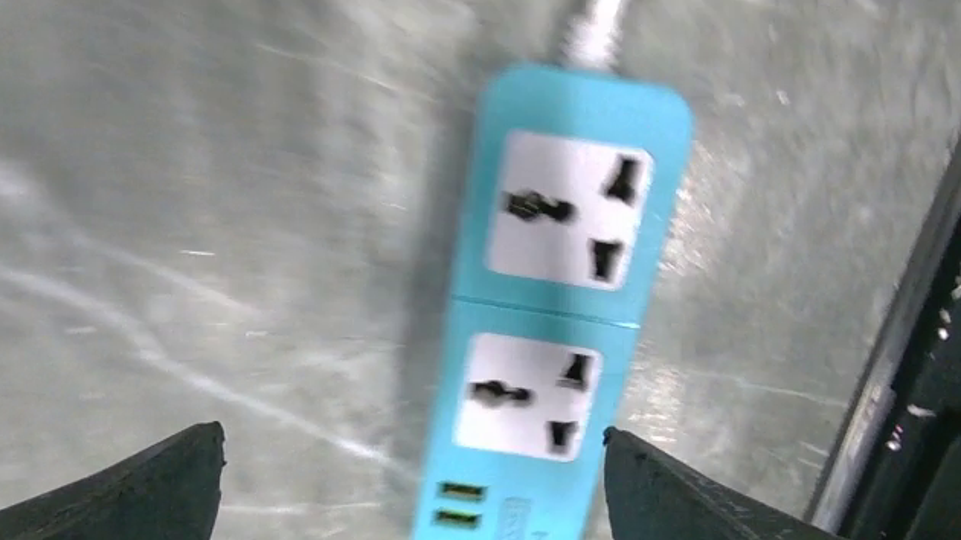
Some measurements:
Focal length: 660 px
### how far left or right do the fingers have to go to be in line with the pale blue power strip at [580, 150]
39 millimeters right

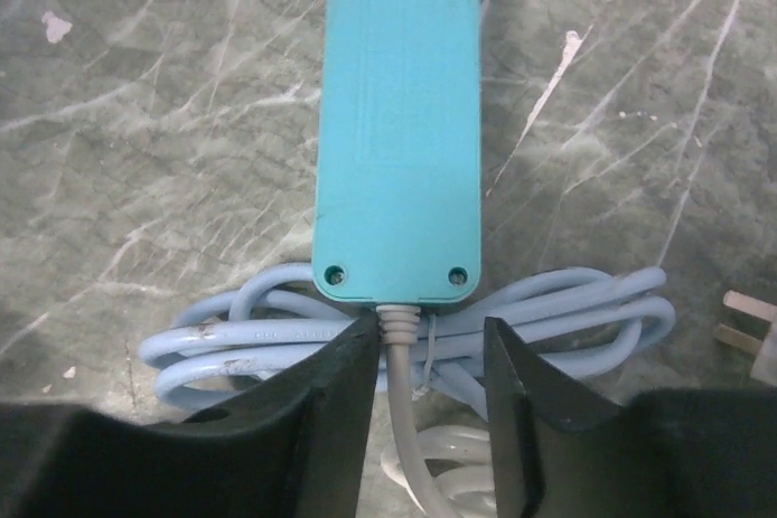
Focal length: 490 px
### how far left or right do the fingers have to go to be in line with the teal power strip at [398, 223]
10 millimeters left

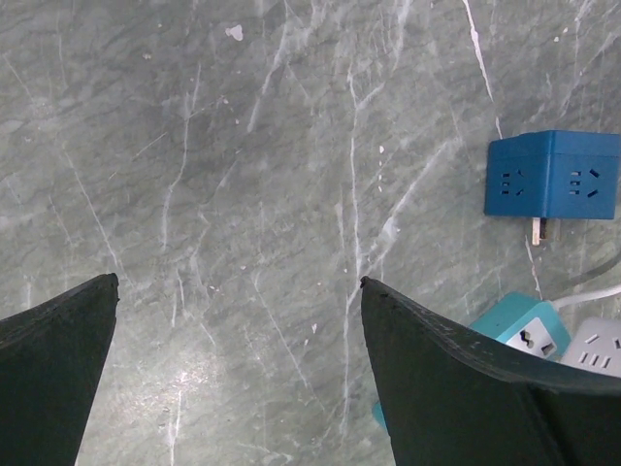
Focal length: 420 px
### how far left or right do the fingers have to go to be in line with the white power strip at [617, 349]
222 millimeters right

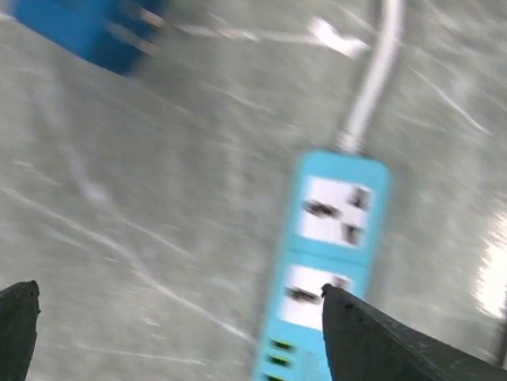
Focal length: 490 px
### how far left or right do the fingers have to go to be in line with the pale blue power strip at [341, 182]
82 millimeters right

